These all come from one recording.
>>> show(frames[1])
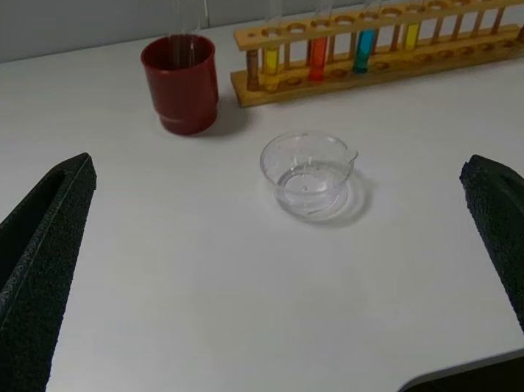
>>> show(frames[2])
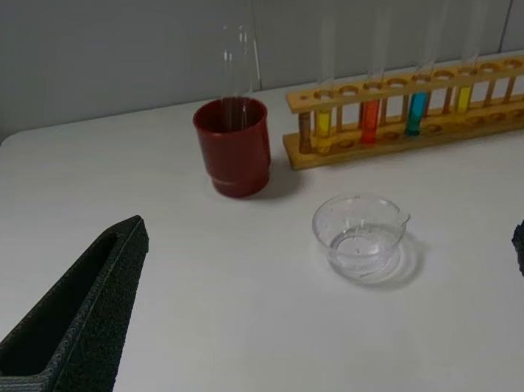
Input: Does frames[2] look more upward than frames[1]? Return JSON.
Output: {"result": "yes"}
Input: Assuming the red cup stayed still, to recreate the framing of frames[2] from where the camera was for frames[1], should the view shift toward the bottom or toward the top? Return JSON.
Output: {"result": "toward the top"}
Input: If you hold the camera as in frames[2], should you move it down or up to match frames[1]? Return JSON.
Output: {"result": "down"}
